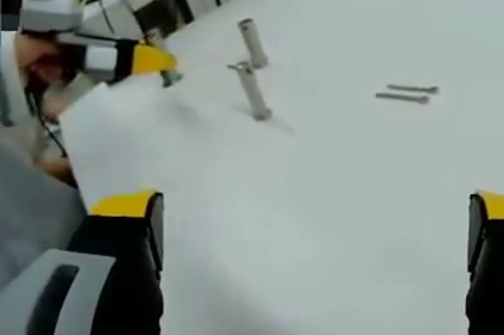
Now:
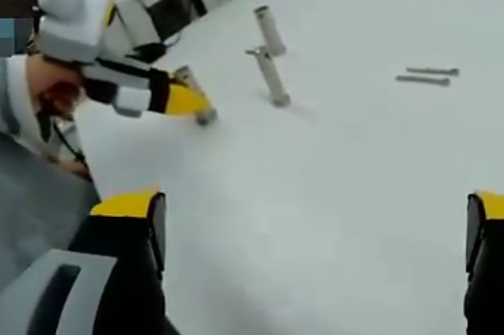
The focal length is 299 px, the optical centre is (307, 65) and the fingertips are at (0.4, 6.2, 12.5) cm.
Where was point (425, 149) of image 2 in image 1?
[404, 166]
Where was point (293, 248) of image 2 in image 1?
[273, 258]
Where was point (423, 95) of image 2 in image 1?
[404, 111]
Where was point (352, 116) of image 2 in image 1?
[332, 131]
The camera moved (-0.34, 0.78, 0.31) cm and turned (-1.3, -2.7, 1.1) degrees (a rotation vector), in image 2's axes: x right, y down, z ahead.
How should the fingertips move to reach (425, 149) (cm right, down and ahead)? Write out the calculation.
Same point in image 1: (404, 166)
Lens distortion: too large to triangulate
Estimated depth ≈ 20.3 cm
Right of the camera ≈ 8.8 cm
Down from the camera ≈ 6.3 cm
Offset = (right, down, depth) - fingertips = (8.8, 6.3, 20.3) - (0.4, 6.2, 12.5) = (8.4, 0.1, 7.8) cm
Between the fingers? no
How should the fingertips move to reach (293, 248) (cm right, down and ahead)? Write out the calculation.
Same point in image 1: (273, 258)
Lens distortion: too large to triangulate
Estimated depth ≈ 16.5 cm
Right of the camera ≈ -0.9 cm
Down from the camera ≈ 11.7 cm
Offset = (right, down, depth) - fingertips = (-0.9, 11.7, 16.5) - (0.4, 6.2, 12.5) = (-1.3, 5.5, 4.0) cm
Between the fingers? no
